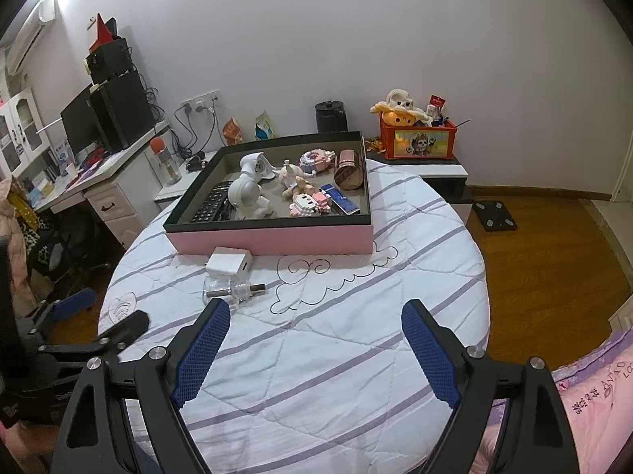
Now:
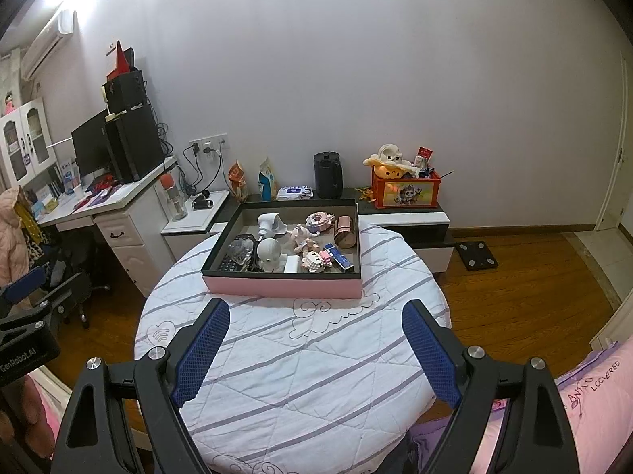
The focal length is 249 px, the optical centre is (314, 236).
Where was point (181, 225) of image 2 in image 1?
[174, 189]
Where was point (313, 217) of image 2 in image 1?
[308, 155]
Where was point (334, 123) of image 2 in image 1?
[336, 71]
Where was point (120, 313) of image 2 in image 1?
hidden
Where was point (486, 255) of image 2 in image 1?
[505, 216]
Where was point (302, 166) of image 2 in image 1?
[304, 120]
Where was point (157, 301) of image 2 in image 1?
[124, 269]
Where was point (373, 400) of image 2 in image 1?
[391, 408]
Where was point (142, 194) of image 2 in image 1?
[132, 161]
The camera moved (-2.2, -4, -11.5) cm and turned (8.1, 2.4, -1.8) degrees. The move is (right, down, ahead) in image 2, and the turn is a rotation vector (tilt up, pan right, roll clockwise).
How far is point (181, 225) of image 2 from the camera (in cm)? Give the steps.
In image 1: (174, 189)
Lens distortion: too large to triangulate
Estimated depth ~ 117.4 cm
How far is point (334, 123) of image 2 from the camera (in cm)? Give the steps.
In image 1: (336, 71)
Lens distortion: too large to triangulate
Estimated depth ~ 117.6 cm
